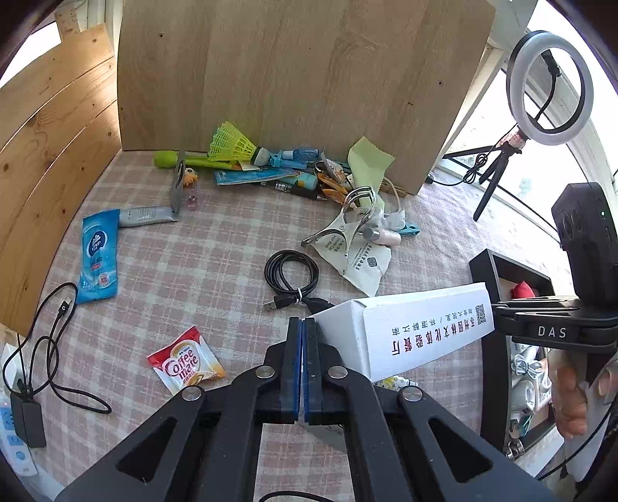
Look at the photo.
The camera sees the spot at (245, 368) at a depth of 0.206 m.
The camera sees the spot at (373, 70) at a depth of 0.231 m.
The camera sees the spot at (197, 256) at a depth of 0.250 m.
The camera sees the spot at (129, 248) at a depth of 0.233 m.
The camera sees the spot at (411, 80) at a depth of 0.235 m.
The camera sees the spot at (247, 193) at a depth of 0.308 m.
